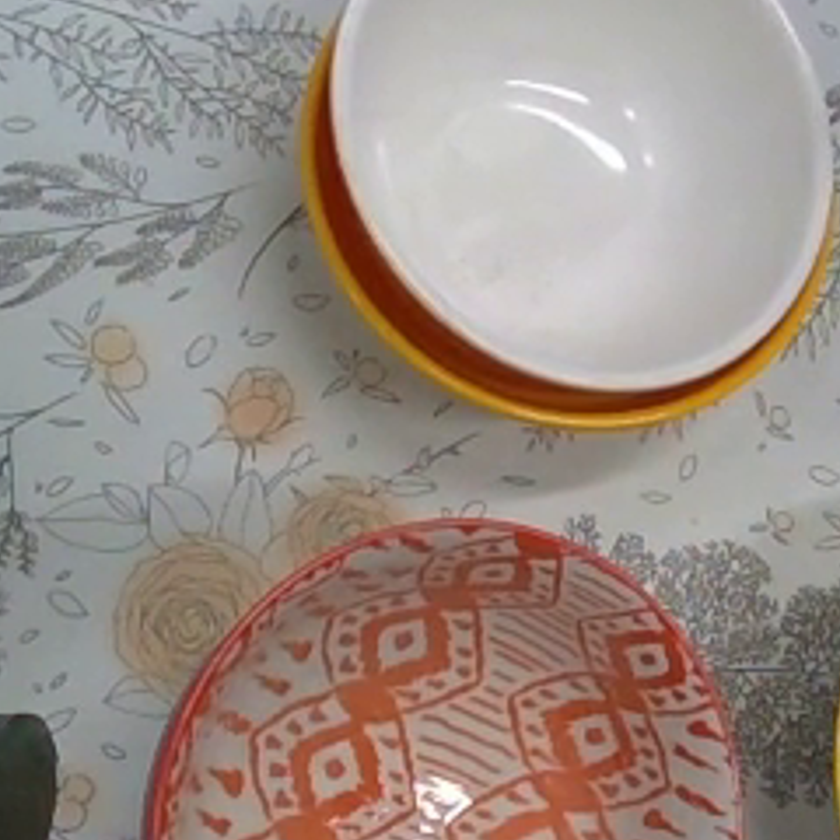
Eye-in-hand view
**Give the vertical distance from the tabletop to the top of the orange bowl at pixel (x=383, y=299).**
2 in

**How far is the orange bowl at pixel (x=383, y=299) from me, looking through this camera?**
12 in

